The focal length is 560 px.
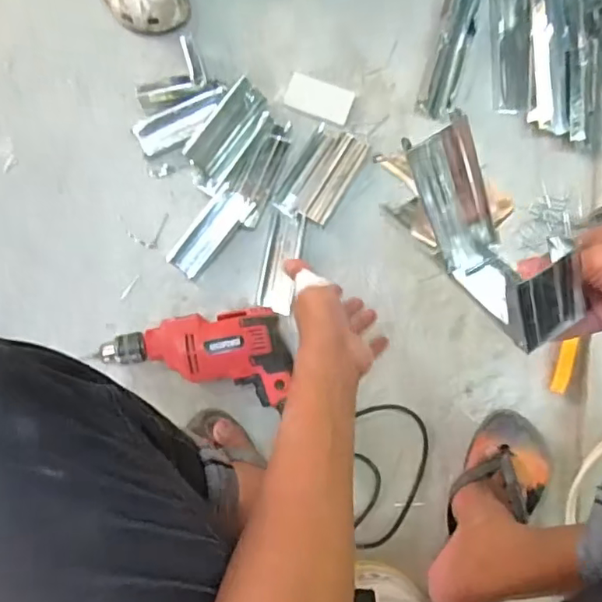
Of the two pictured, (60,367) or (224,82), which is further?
(224,82)

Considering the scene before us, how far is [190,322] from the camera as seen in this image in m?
0.698

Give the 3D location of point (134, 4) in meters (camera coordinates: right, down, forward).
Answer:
(-0.232, -0.412, 0.772)

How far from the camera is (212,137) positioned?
76.3 centimetres

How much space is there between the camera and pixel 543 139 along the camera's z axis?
2.660 feet

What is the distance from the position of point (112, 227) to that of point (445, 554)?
0.586m

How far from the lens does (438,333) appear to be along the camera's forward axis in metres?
0.763

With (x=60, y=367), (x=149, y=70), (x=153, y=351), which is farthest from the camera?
(x=149, y=70)

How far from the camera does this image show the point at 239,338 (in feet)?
2.269

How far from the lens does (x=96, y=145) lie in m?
0.776

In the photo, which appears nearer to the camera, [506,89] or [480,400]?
[480,400]

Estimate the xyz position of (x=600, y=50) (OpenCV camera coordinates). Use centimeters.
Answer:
(42.8, -35.8, 80.0)

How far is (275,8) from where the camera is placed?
0.850 m

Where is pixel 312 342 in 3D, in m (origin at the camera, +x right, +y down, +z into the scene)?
(0.009, 0.033, 0.448)

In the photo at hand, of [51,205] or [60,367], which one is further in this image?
[51,205]

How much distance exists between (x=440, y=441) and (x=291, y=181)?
1.327ft

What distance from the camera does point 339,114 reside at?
80.0cm

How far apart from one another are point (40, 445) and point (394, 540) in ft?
1.742

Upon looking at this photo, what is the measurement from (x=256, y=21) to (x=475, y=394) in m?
0.629

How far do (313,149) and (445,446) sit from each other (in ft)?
1.456

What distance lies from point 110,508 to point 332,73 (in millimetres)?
695

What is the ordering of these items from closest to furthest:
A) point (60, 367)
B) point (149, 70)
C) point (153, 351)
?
point (60, 367)
point (153, 351)
point (149, 70)

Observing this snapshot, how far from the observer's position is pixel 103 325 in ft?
2.438
